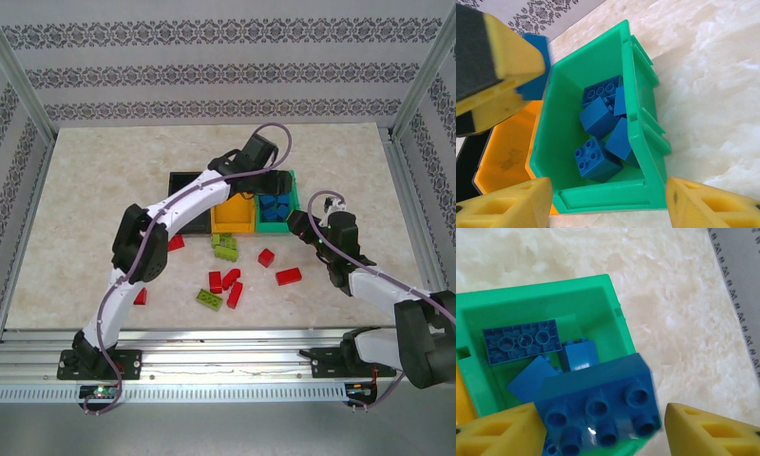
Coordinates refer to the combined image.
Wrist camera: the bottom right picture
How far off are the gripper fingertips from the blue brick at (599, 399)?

2.4 cm

